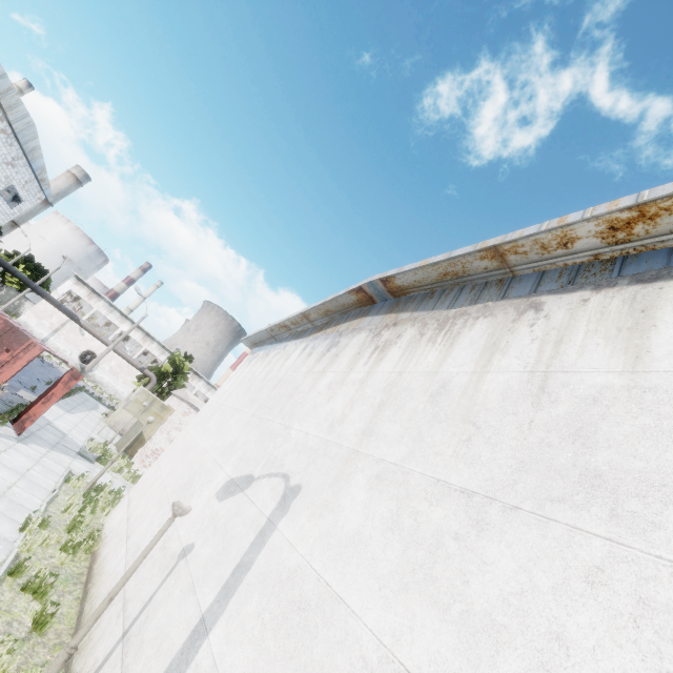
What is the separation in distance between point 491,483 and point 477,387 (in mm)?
1180

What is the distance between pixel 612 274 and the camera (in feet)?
12.0

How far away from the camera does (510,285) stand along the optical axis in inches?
190

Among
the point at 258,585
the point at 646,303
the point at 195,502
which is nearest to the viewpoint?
the point at 646,303

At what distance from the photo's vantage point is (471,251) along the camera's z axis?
5078mm

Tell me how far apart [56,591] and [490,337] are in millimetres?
10295

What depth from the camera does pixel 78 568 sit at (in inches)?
338

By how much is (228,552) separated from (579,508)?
15.2 ft

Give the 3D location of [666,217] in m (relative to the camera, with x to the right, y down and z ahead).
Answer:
(3.17, -1.15, 3.24)

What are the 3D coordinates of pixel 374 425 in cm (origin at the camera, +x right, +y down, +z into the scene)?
(54, 124, 470)

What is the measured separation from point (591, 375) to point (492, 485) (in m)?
1.32

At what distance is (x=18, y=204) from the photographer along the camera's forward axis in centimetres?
2605

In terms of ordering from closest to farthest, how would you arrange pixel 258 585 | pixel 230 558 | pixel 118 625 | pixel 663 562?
pixel 663 562 → pixel 258 585 → pixel 230 558 → pixel 118 625

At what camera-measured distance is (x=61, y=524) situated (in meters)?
9.90

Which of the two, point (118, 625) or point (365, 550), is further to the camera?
point (118, 625)

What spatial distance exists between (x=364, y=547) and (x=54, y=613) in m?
7.04

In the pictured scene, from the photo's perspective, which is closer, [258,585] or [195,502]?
[258,585]

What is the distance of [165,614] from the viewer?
4.94 metres

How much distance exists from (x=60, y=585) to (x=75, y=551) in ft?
4.38

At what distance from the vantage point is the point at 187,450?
10.3 m

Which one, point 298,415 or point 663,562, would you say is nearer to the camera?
point 663,562

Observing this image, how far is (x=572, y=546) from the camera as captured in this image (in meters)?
2.25

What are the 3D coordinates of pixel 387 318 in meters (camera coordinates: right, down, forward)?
(1.06, -0.38, 6.99)
